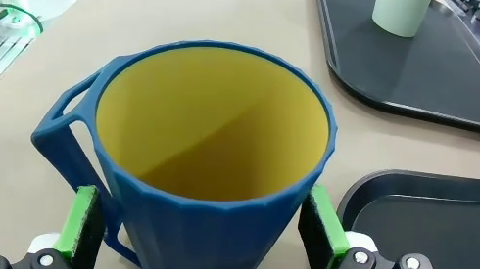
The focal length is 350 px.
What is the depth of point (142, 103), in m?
0.140
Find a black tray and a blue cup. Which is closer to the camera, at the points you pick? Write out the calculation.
Black tray: pixel (438, 77), depth: about 34.1 cm
Blue cup: pixel (214, 134), depth: about 16.6 cm
Comparison: 16.6 < 34.1
Closer: blue cup
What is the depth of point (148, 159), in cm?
16.2
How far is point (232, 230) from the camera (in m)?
0.093
